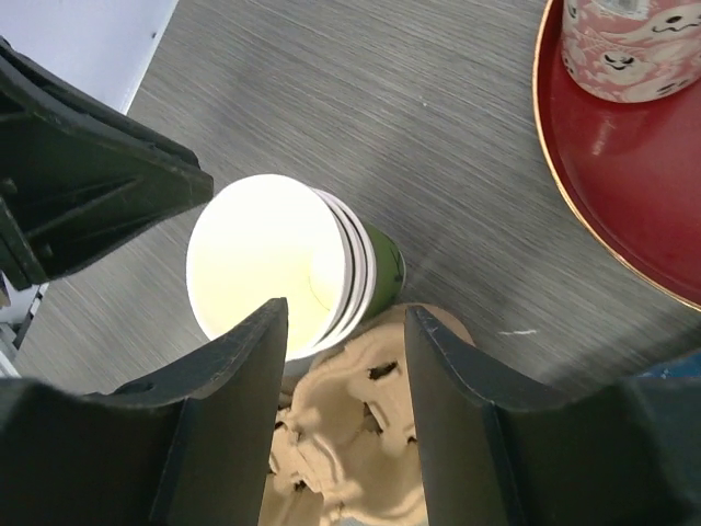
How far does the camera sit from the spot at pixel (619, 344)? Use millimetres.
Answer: 262
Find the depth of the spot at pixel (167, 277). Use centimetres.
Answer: 41
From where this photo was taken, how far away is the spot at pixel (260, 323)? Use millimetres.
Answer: 118
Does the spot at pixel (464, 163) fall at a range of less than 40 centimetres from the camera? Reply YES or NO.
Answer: YES.
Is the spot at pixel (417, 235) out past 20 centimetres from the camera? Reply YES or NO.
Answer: YES.
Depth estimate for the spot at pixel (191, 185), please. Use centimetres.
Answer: 19
